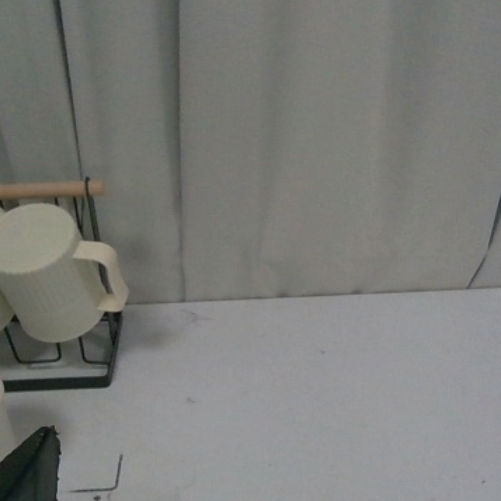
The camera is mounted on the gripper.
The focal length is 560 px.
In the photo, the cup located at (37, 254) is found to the left of the gripper.
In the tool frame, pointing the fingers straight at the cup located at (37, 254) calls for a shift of 148 millimeters to the left and 111 millimeters down.
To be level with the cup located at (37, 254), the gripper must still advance 311 millimeters.
